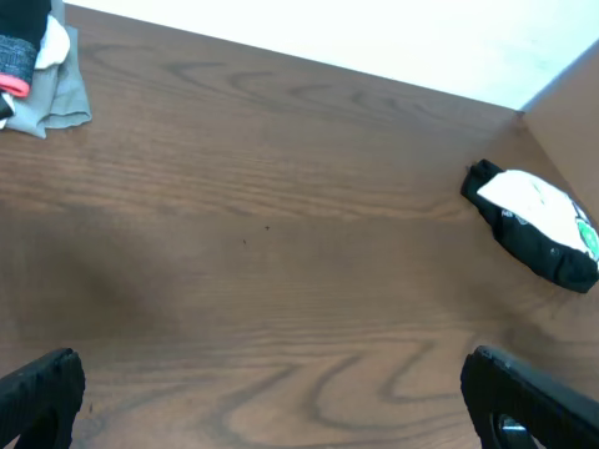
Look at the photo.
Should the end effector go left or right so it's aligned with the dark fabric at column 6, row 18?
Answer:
Left.
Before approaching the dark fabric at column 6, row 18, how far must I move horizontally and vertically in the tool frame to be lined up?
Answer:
23.9 centimetres to the left, 8.1 centimetres up.
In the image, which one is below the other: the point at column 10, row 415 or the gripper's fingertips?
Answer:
The point at column 10, row 415.
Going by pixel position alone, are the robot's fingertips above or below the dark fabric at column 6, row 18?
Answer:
Below.
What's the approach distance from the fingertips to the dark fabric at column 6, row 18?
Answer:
33.0 centimetres.
